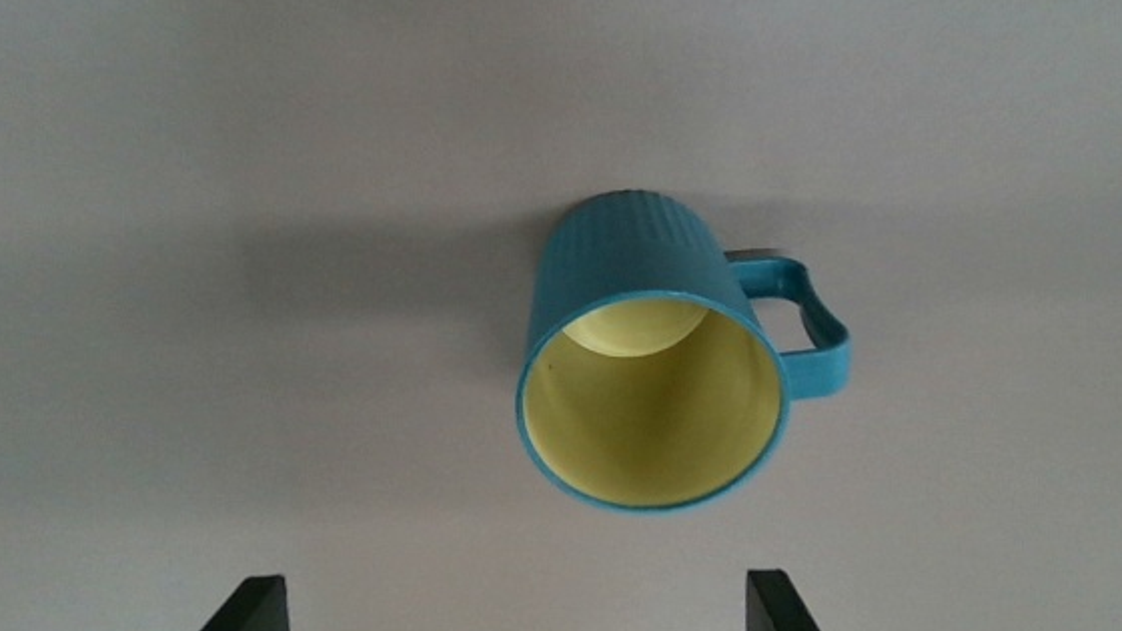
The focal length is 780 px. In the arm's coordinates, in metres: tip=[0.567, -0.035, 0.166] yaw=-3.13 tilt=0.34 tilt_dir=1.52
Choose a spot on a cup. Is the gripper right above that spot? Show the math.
Cup: at (656, 391)
Where the gripper would land: (536, 395)
Offset right in the image ≈ 0.043 m
Offset up in the image ≈ -0.039 m
Image right, in the arm's axes = (cos(yaw), sin(yaw)) = (cos(-3.13), sin(-3.13)) = (-1.000, -0.012)
Image up, in the arm's axes = (-sin(yaw), cos(yaw)) = (0.012, -1.000)
Move = offset right × image right + offset up × image up = 0.043 × (-1.000, -0.012) + (-0.039) × (0.012, -1.000) = (-0.043, 0.038) m
New position = tip + move = (0.567, -0.035) + (-0.043, 0.038) = (0.524, 0.003) m
Length of the move = √((-0.043)² + 0.038²) = 0.057 m
Lined up (within 0.02 m)? 0.057 ≥ 0.02, so no
